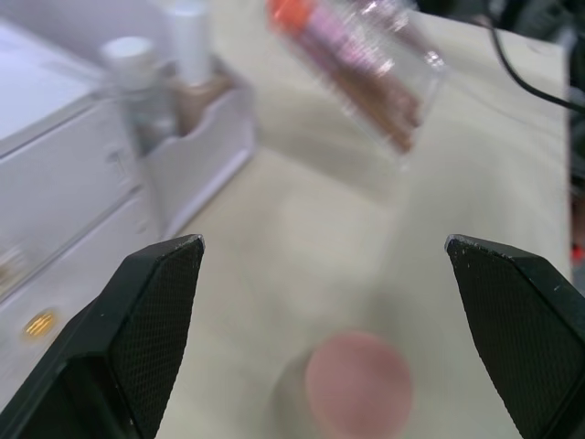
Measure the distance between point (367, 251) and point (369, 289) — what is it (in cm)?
3.1

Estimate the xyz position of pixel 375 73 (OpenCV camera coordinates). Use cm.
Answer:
(4.3, -7.4, 18.5)

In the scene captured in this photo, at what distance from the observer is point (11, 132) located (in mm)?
129

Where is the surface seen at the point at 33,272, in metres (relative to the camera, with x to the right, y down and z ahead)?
(-0.106, 0.023, 0.144)

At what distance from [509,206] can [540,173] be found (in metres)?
0.068

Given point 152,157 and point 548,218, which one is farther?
point 548,218

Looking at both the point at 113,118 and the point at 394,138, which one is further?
the point at 394,138

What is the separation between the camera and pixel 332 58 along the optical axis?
17.6cm

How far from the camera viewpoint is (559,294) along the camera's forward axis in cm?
6.4

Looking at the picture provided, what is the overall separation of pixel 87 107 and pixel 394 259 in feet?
0.666

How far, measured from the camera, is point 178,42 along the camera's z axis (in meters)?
0.223

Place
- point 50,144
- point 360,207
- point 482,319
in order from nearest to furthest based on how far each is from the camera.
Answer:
point 482,319, point 50,144, point 360,207

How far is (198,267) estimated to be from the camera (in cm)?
9.8

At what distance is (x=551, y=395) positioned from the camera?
6.1 cm

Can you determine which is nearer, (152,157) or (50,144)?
(50,144)

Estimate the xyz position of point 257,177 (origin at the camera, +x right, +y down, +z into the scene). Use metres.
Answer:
(-0.030, -0.032, 0.305)

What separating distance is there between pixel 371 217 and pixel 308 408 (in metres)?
0.147

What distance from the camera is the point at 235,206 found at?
0.283 metres

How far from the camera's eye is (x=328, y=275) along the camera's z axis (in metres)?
0.240

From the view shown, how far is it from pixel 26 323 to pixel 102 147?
0.269 feet

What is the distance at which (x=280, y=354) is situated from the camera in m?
0.202

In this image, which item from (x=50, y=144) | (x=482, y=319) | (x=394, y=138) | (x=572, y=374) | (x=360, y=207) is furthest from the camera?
(x=360, y=207)

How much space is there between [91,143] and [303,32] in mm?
108
